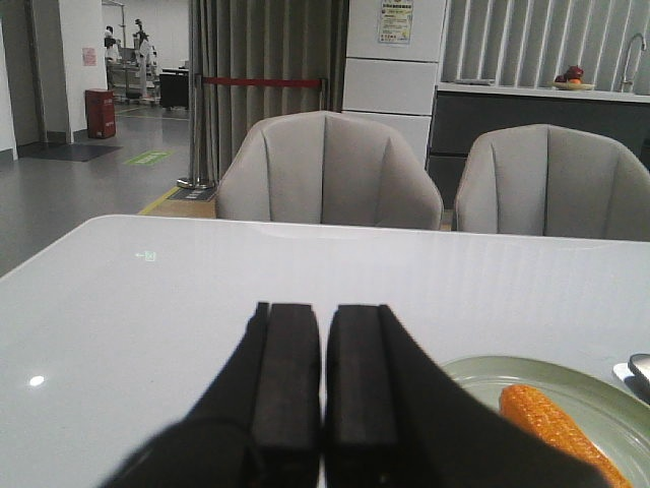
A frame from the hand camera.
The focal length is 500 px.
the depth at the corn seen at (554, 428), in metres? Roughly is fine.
0.34m.
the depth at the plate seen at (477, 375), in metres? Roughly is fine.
0.44m.
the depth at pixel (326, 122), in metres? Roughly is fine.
1.19m.
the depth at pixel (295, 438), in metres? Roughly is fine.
0.07m.
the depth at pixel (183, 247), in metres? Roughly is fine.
0.75m.
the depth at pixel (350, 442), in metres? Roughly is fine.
0.07m.
